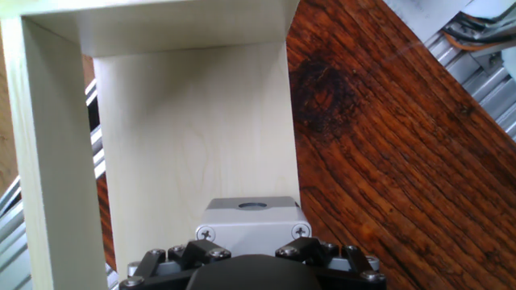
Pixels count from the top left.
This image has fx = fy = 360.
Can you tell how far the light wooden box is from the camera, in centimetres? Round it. about 31 cm
